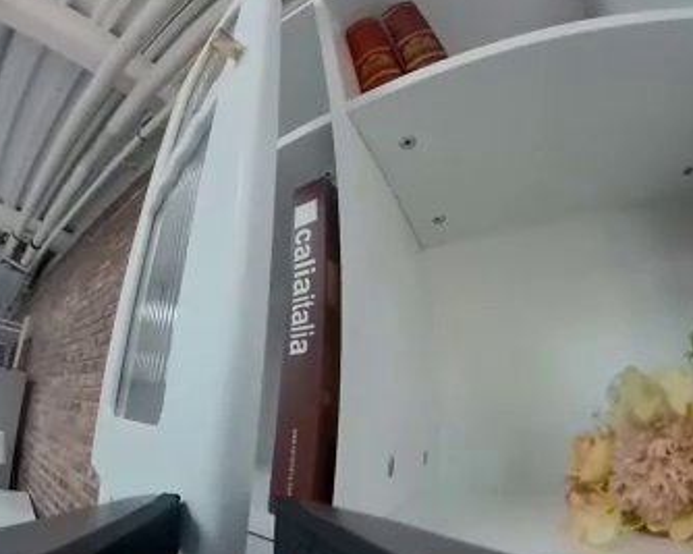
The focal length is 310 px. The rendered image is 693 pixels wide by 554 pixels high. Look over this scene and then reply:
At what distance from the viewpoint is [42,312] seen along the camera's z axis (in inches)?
67.00

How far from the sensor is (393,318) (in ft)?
0.84

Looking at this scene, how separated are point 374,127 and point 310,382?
0.22 m

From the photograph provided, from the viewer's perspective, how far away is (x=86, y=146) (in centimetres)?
126.5

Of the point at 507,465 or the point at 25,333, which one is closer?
the point at 507,465

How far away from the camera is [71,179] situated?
127.4 centimetres

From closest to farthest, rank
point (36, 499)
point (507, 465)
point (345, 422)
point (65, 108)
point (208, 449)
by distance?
point (208, 449) < point (345, 422) < point (507, 465) < point (36, 499) < point (65, 108)

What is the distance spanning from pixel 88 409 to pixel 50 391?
0.65 meters

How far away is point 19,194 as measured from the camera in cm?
166.4

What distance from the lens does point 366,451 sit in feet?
0.55

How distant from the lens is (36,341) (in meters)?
1.57

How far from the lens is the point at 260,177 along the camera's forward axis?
133mm

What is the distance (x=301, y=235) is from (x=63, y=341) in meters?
1.81

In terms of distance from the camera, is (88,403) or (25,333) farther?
(25,333)

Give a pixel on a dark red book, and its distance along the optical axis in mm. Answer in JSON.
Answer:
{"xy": [310, 339], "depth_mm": 194}

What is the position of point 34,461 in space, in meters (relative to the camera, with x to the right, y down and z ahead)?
(-1.655, 0.978, 0.934)

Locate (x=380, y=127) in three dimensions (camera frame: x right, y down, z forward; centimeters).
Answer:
(3.4, -13.0, 28.4)

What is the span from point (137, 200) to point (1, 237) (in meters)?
2.47
